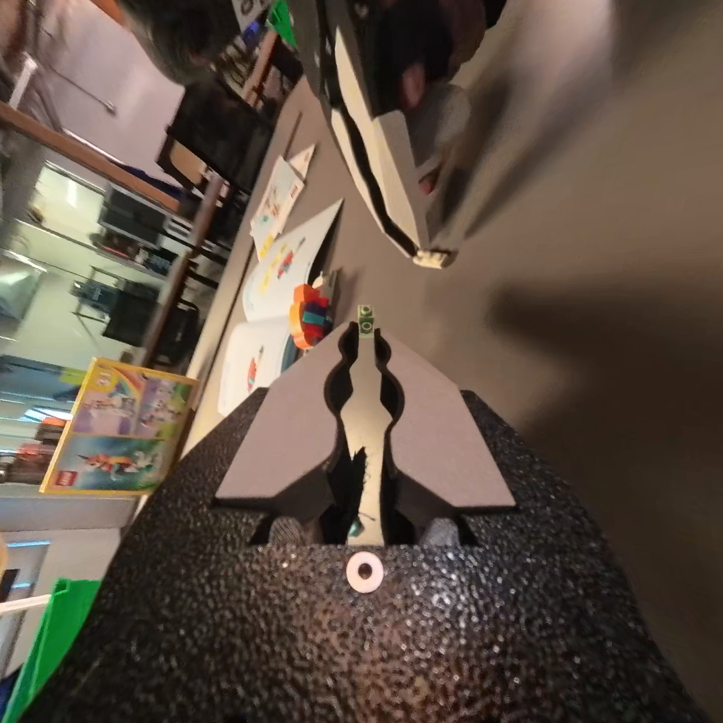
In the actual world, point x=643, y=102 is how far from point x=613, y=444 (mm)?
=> The distance is about 135 millimetres.
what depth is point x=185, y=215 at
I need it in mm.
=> Maybe 4336 millimetres.
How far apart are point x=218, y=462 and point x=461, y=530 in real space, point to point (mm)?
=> About 56 millimetres, straight-line.
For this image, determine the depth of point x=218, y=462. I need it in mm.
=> Estimated at 72 millimetres.
